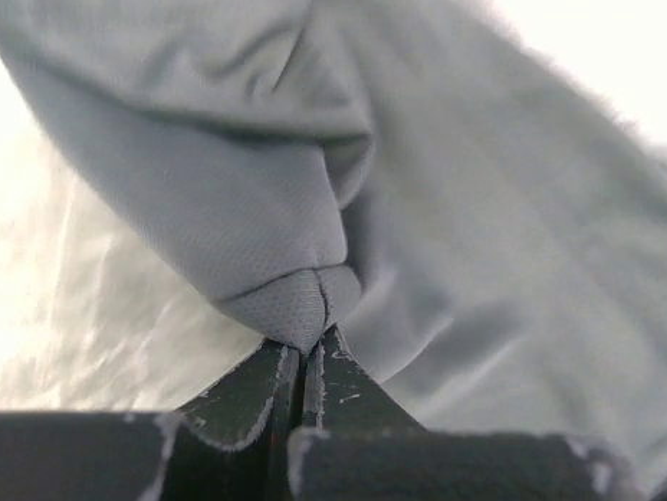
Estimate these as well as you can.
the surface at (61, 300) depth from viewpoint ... 209 mm
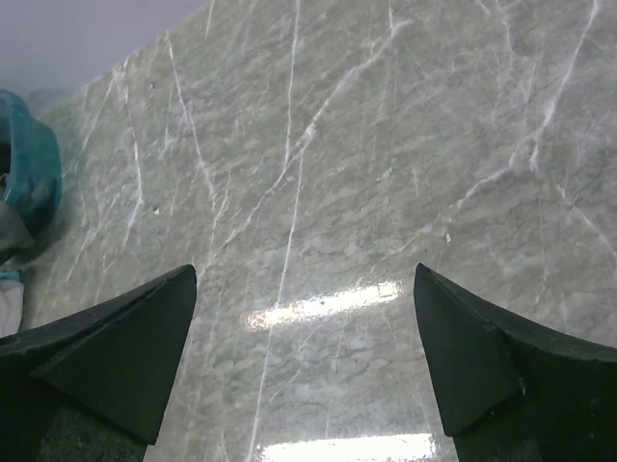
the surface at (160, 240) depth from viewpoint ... 478 mm
